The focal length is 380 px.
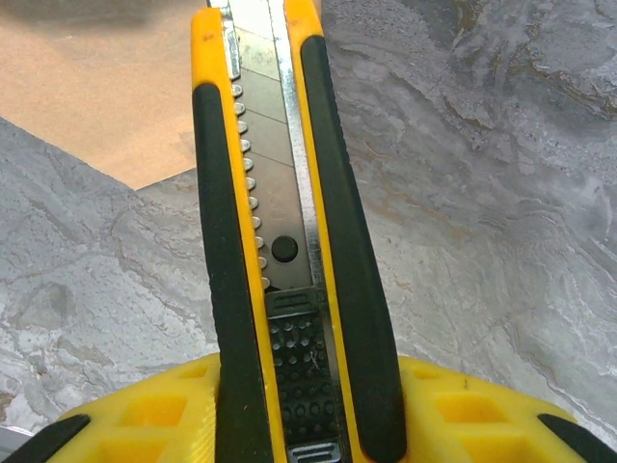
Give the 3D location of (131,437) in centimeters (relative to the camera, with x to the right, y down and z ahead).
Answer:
(-2.9, 3.3, 6.0)

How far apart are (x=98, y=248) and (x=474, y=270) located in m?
0.243

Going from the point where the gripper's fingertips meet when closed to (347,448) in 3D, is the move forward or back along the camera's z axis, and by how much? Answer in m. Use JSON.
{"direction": "back", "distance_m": 0.021}

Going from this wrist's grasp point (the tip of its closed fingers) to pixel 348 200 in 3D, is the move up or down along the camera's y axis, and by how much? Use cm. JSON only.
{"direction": "up", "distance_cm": 4.2}

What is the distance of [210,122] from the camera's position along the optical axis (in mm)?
77

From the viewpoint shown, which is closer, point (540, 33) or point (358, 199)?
point (358, 199)

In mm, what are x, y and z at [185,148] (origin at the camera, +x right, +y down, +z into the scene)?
(-71, -48, 215)

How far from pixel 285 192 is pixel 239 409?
0.043 metres

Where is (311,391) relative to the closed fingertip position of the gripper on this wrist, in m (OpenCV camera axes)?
(-0.001, -0.004, -0.020)

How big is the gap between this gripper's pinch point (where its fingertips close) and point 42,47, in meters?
0.128

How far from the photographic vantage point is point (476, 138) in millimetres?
258

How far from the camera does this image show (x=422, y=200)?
9.84 inches

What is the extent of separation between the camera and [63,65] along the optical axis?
126 mm

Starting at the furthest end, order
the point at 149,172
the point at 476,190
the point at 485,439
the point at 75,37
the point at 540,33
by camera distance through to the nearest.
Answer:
the point at 540,33 → the point at 476,190 → the point at 149,172 → the point at 75,37 → the point at 485,439

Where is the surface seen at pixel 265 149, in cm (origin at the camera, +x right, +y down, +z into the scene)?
(-0.9, -1.7, 7.9)

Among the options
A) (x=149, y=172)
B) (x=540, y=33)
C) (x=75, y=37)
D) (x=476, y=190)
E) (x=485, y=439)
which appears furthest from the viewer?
(x=540, y=33)

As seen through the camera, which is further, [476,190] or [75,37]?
[476,190]

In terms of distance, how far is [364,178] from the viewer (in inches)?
9.90

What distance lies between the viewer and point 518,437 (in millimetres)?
61

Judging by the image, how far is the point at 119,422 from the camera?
68 millimetres

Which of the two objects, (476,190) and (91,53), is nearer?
(91,53)

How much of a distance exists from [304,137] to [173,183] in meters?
0.193

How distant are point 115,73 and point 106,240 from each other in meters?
0.134

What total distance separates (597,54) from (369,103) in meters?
0.172

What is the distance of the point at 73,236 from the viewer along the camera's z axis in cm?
24.1

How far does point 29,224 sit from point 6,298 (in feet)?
0.158

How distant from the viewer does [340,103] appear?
260 millimetres
